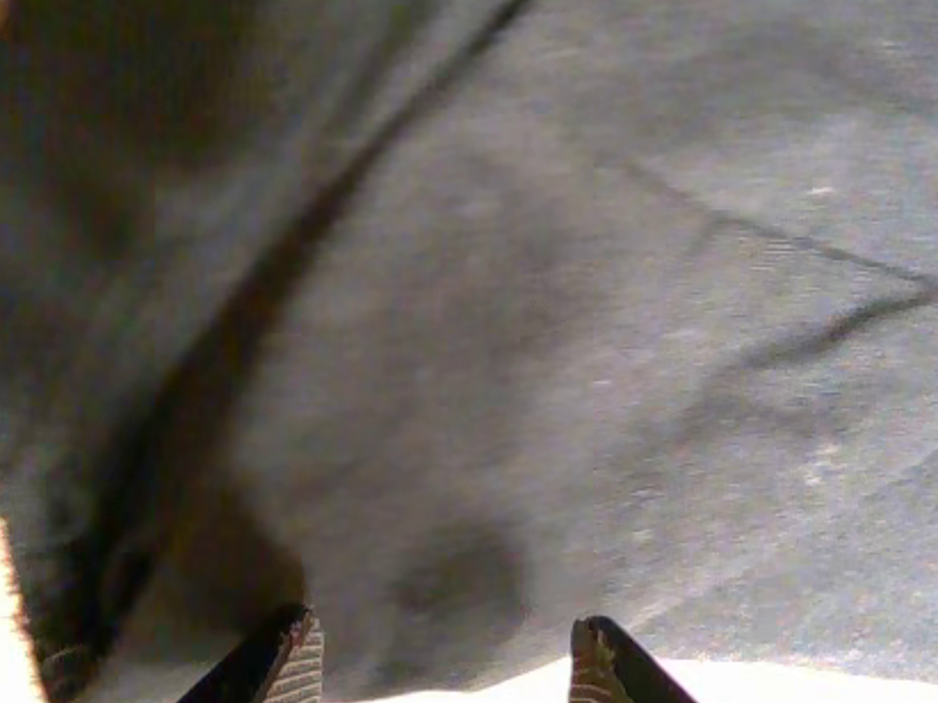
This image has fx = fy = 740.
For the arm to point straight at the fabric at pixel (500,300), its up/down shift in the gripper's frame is 3.7 cm up.
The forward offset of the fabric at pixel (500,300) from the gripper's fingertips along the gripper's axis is 2.7 cm.
